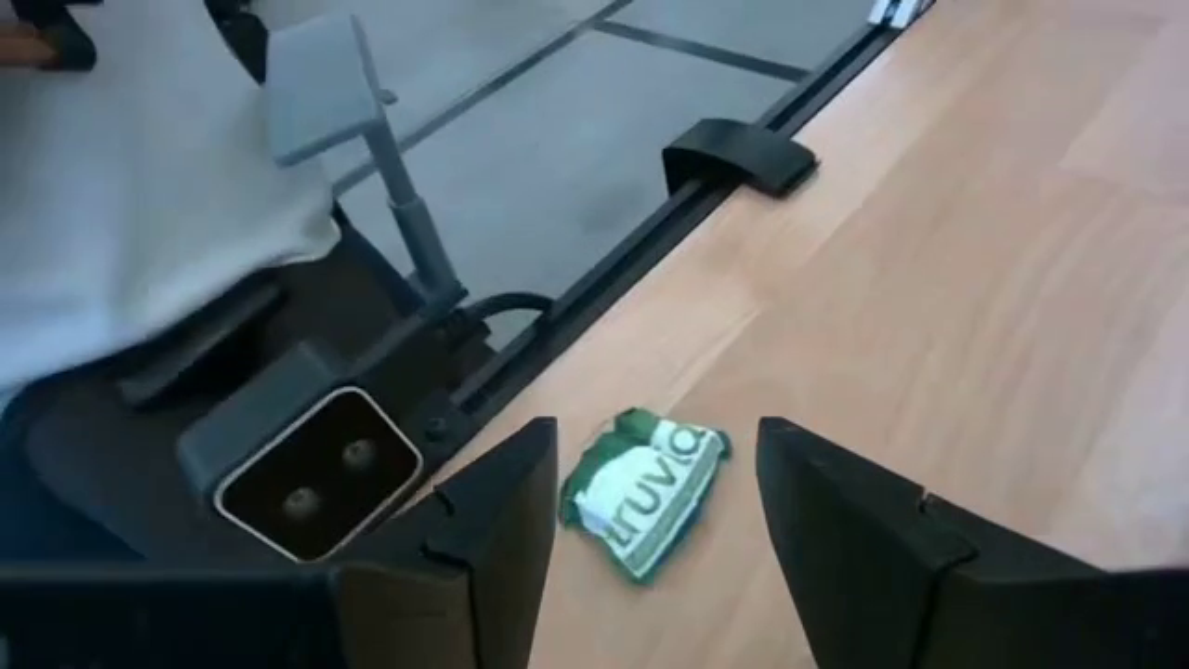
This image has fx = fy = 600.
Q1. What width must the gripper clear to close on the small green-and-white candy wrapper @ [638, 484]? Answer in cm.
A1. 3.5 centimeters

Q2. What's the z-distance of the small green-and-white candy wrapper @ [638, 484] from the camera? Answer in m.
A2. 0.164 meters

